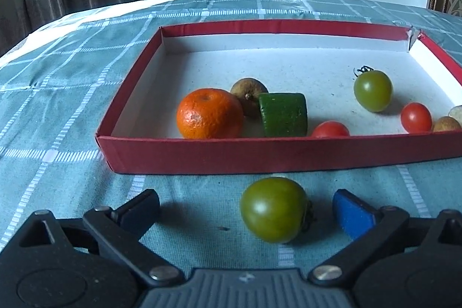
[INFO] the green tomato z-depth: 122 mm
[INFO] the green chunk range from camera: 175 mm
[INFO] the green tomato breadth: 33 mm
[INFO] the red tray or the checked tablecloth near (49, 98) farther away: the checked tablecloth
